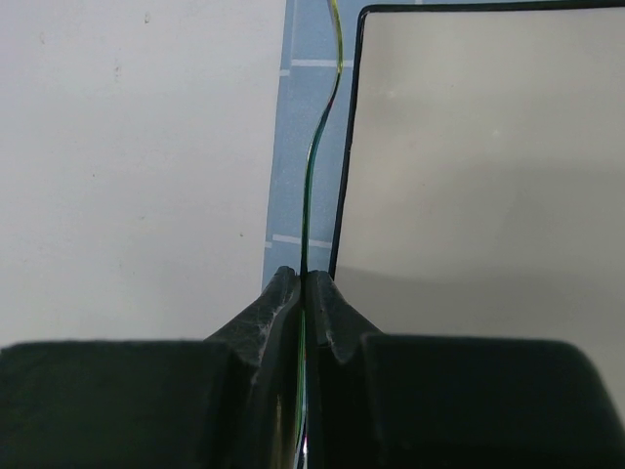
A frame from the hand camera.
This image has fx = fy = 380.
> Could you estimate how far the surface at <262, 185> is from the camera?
19.0 cm.
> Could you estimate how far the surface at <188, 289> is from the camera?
21.3 cm.
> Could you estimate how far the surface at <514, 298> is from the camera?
13.7 cm.
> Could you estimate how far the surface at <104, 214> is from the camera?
23.6 cm.
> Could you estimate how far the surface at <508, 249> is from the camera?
13.6 cm.
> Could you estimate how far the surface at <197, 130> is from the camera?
20.4 cm.
